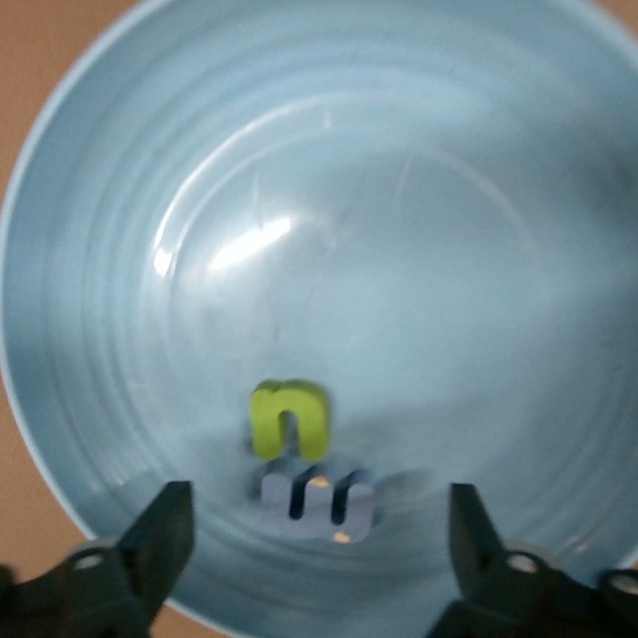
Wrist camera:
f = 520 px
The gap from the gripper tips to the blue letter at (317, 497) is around 0.7 centimetres.
